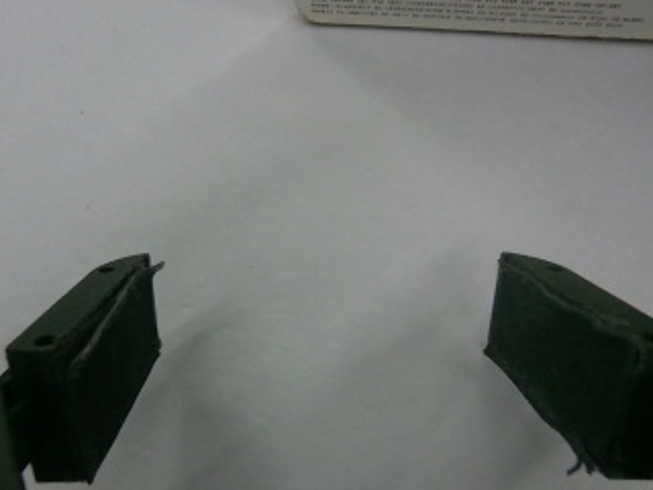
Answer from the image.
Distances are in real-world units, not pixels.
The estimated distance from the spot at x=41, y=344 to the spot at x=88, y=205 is 8 centimetres.
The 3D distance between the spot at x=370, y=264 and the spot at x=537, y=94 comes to 9 centimetres.
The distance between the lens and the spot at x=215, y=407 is 11 centimetres.
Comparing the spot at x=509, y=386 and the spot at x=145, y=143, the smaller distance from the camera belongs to the spot at x=509, y=386.
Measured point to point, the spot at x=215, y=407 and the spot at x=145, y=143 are 9 centimetres apart.
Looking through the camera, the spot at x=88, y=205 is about 13 centimetres away.
